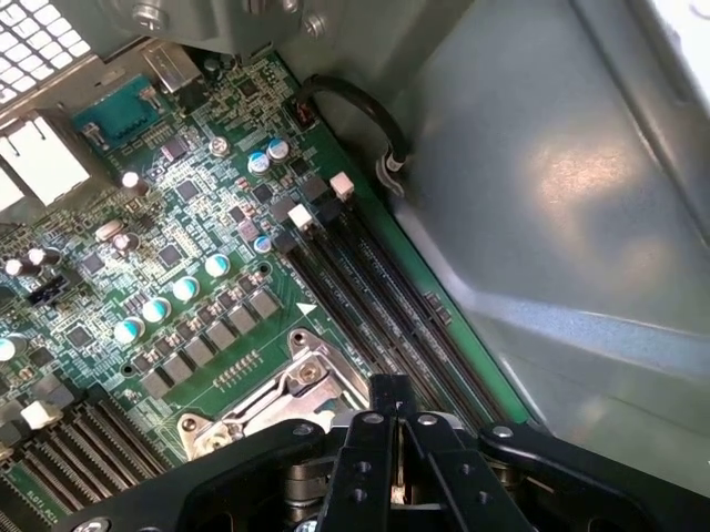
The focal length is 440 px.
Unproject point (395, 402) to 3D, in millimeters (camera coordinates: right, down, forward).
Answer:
(12, 38, 124)

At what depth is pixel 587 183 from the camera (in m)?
0.085

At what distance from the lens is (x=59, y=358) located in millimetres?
165

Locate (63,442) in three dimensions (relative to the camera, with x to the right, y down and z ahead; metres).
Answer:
(-0.109, 0.065, 0.162)

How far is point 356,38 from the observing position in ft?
0.381

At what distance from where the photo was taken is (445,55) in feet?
0.316

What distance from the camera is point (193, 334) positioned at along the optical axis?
0.174 meters

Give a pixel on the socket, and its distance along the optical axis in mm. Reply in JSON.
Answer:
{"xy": [277, 387], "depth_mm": 179}

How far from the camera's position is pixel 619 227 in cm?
8.6

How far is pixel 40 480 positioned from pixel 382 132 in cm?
18.0

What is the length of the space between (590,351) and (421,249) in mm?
87

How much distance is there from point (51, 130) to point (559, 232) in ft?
0.498

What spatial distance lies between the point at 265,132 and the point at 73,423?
134 millimetres

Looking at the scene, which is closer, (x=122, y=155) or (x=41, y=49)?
(x=41, y=49)

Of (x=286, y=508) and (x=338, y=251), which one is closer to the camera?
(x=286, y=508)

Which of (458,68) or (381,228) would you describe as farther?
(381,228)

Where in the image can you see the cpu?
[397,479]

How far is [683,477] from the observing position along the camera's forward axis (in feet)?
0.398

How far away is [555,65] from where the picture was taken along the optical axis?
0.073 m
